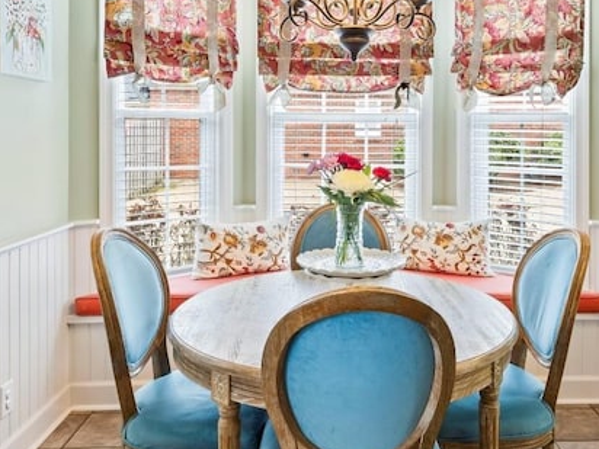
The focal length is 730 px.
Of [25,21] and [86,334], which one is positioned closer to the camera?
[25,21]

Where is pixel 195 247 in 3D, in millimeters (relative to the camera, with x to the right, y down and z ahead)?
(-555, 126, 3936)

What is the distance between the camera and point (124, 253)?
2343 mm

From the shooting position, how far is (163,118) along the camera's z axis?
390 cm

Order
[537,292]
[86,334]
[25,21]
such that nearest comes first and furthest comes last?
[537,292] < [25,21] < [86,334]

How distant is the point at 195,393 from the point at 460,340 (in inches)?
34.5

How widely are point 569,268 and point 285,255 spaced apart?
75.0 inches

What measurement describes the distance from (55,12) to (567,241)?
8.28ft

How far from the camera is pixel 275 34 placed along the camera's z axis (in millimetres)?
3945

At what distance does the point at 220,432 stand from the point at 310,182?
246 centimetres

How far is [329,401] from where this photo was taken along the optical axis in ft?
5.12

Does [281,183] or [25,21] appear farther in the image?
[281,183]

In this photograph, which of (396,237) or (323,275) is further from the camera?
(396,237)

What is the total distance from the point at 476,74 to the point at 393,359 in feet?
8.64

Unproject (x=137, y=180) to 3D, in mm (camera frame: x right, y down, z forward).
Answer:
(-846, -227, 3876)

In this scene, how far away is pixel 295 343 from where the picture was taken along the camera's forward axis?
1.54 meters

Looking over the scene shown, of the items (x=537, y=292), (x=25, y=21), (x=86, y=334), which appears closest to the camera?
(x=537, y=292)

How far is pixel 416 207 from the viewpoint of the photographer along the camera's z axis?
4.07m

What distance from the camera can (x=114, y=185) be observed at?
3.77 meters

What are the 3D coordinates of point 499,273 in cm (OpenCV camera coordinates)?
(110, 27, 393)

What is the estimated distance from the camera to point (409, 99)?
3.97 meters

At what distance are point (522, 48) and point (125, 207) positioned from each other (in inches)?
87.4

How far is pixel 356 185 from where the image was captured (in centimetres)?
244
